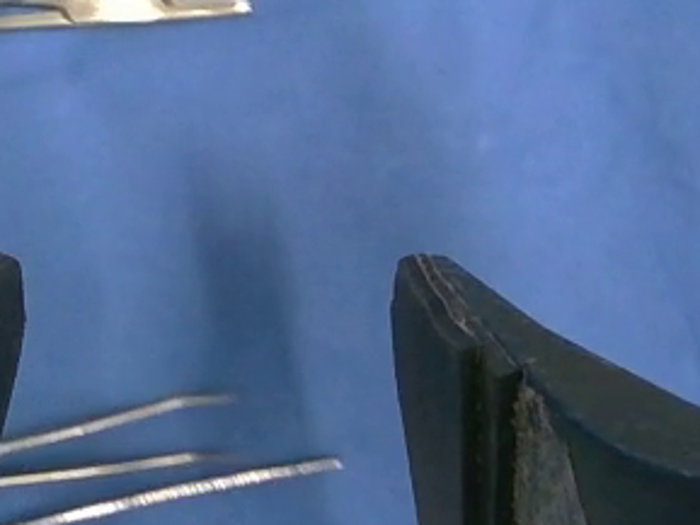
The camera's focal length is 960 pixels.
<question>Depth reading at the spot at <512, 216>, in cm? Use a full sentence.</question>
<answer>The picture puts the spot at <512, 216> at a depth of 21.2 centimetres.</answer>
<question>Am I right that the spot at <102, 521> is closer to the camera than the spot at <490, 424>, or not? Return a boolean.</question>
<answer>false</answer>
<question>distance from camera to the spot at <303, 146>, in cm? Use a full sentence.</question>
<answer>Along the camera's viewing axis, the spot at <303, 146> is 21.4 centimetres out.</answer>
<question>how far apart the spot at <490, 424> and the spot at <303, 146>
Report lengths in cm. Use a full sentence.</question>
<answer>The estimated distance from the spot at <303, 146> to the spot at <490, 424> is 12.5 centimetres.</answer>
